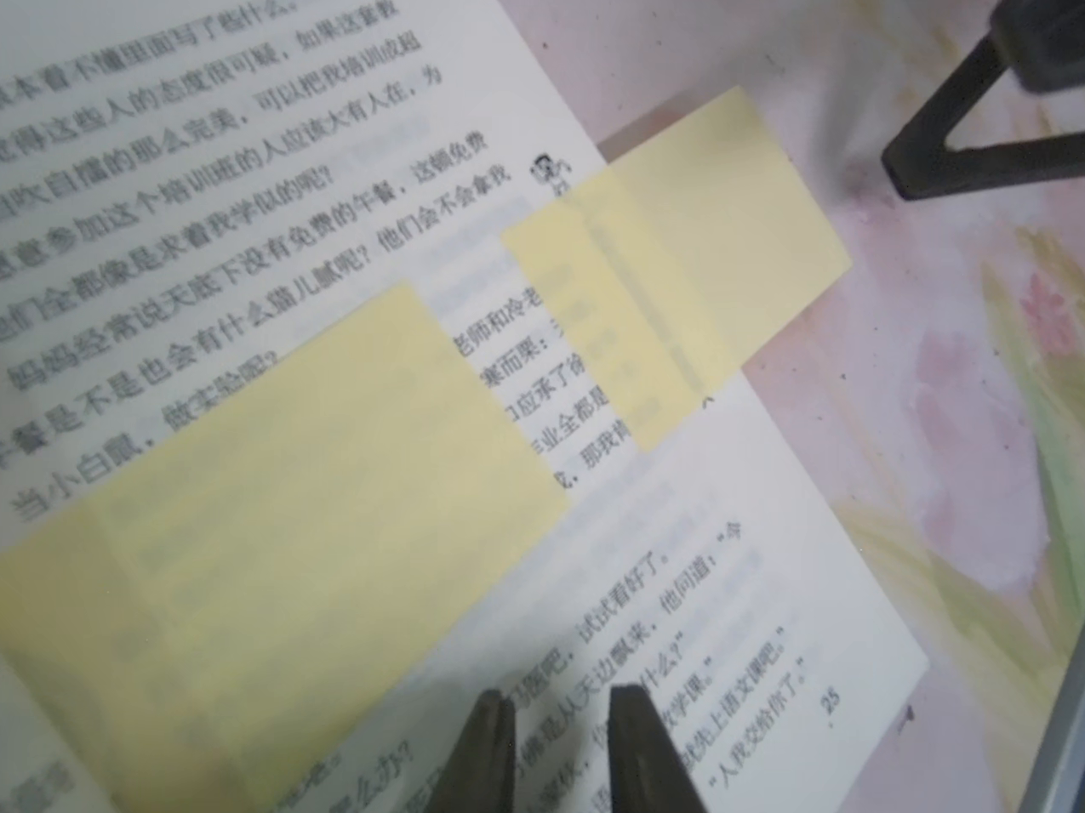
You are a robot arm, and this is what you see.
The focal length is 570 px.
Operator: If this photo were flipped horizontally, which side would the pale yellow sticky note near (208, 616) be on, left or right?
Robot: right
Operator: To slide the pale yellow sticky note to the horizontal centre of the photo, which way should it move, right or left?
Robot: right
